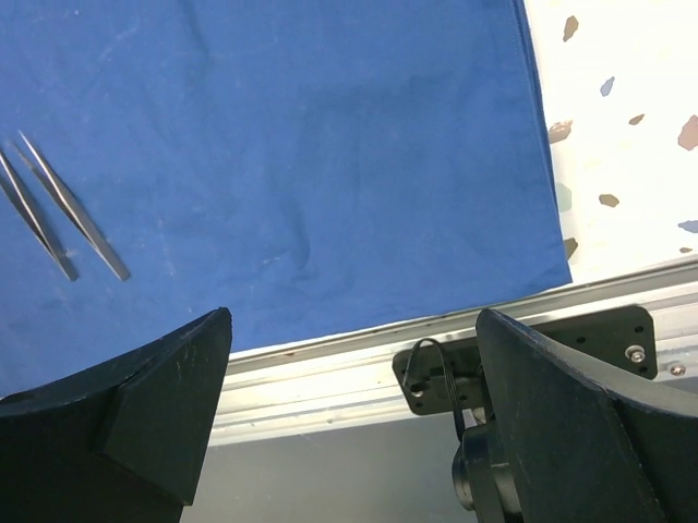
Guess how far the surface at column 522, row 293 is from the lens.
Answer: Somewhere near 30.0 centimetres.
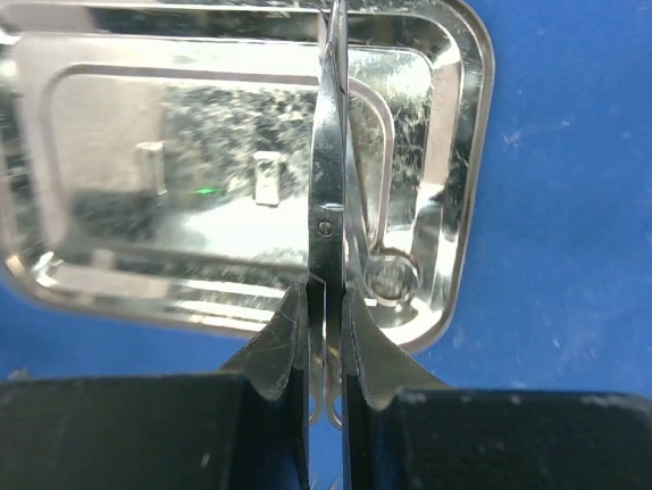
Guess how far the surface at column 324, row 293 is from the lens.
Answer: Somewhere near 13.6 centimetres.
